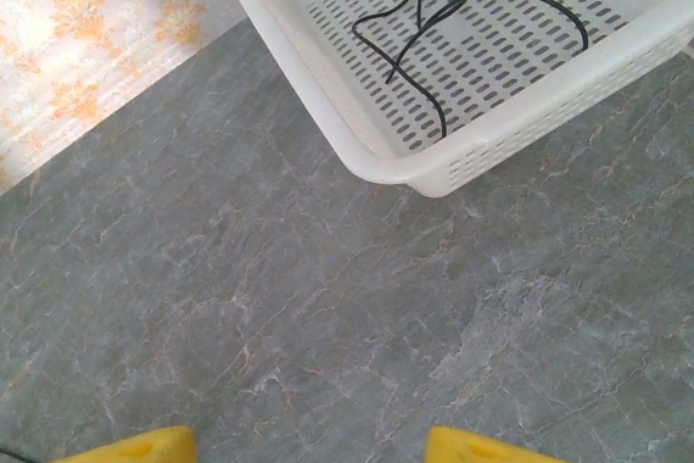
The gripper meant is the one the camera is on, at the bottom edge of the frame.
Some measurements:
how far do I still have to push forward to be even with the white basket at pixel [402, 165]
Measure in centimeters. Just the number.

17.2

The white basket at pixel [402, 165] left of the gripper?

no

